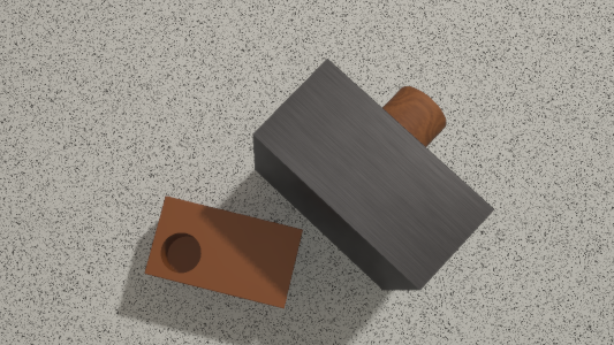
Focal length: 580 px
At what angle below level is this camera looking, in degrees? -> 78 degrees.
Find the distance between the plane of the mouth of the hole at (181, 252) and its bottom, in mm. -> 27 millimetres.
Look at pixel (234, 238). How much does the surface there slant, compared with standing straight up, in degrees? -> 90 degrees.
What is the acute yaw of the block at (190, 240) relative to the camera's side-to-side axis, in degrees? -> 13 degrees.
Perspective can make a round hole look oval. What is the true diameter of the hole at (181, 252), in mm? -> 26 millimetres.
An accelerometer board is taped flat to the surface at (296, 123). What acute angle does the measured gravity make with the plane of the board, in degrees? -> 90 degrees.
